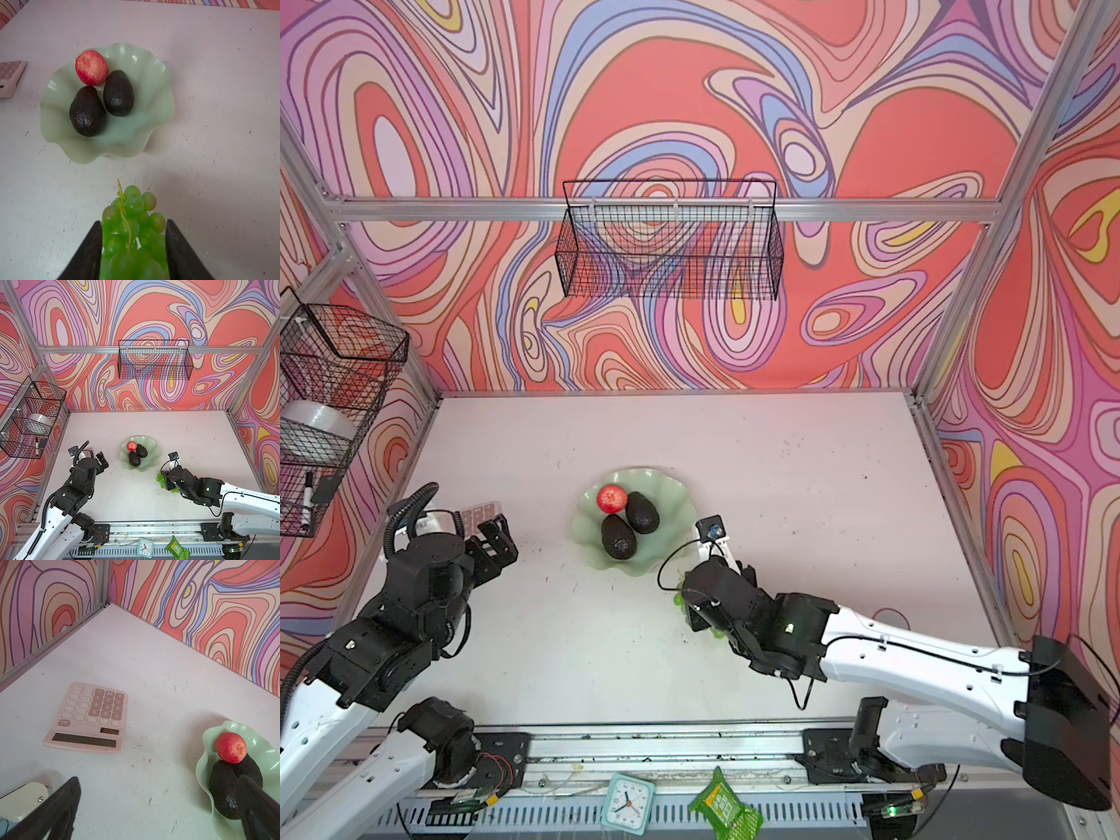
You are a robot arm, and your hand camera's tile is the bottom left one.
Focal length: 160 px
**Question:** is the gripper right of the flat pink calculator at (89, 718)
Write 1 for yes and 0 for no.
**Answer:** 1

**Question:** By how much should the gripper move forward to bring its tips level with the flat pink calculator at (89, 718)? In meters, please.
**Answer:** 0.187 meters along the approach axis.

